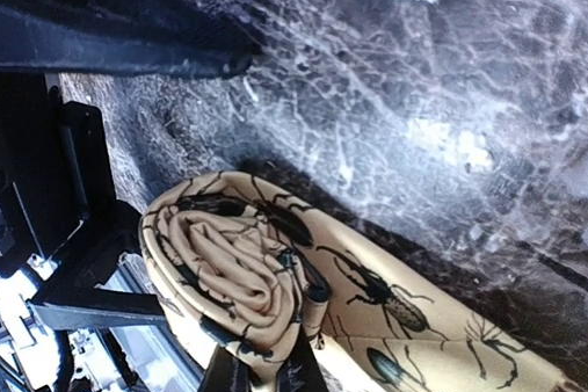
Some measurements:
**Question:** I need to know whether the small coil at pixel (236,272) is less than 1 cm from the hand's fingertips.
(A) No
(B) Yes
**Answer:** (A) No

